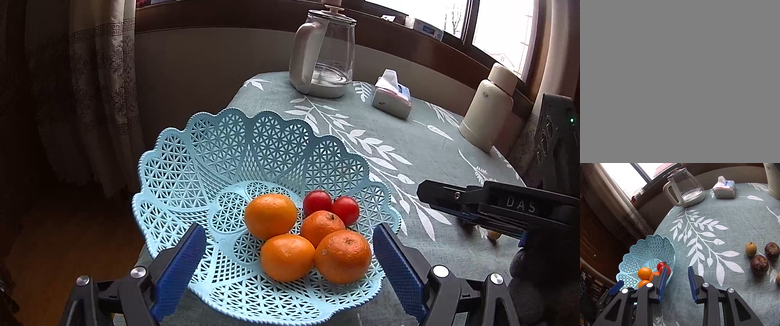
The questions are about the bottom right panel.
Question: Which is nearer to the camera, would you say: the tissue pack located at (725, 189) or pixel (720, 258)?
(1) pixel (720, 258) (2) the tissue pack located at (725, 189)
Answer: 1

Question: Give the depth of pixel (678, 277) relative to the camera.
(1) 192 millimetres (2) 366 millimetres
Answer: 1

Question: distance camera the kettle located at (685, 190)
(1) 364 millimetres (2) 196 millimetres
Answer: 1

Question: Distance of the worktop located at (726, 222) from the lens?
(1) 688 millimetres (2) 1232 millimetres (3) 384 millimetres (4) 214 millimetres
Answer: 4

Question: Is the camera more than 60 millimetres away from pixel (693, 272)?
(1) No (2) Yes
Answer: 2

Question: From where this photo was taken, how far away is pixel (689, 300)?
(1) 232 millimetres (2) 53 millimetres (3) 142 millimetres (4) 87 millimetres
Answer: 3

